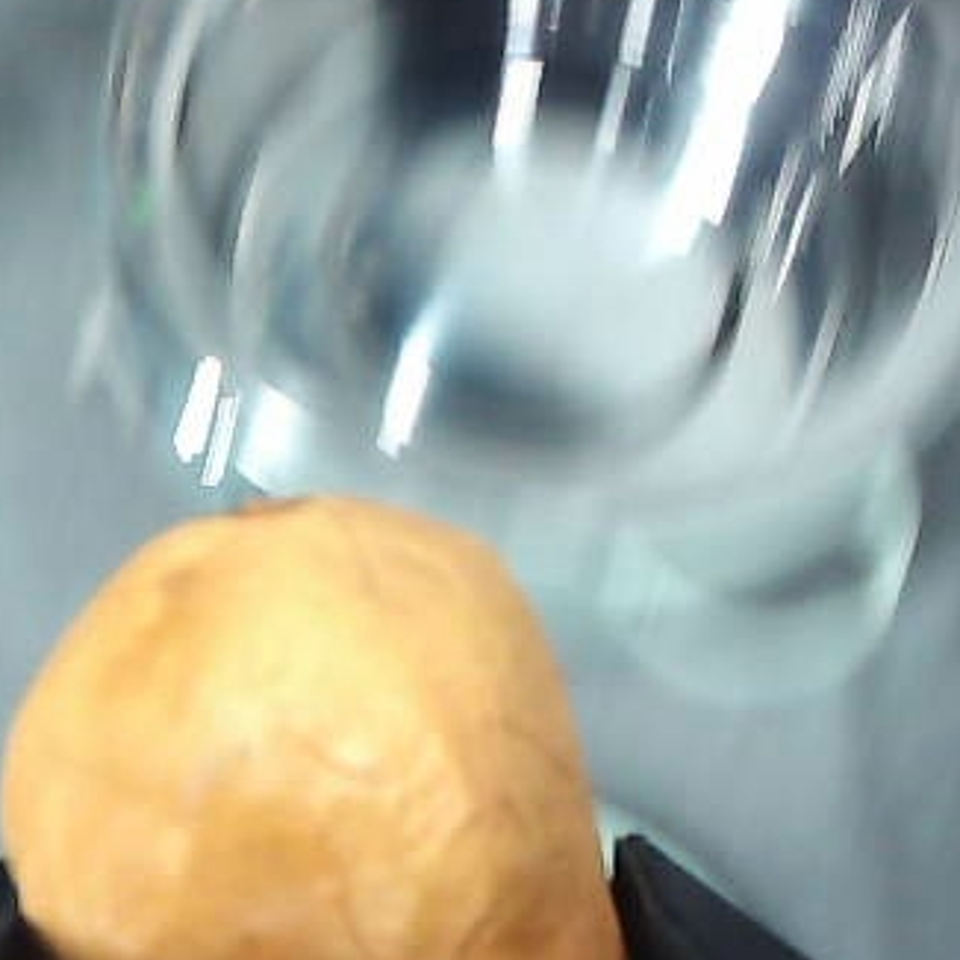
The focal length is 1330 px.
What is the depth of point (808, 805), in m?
0.42
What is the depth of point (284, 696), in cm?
9.8
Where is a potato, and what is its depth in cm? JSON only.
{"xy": [325, 893], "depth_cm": 9.5}
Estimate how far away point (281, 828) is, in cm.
9.6
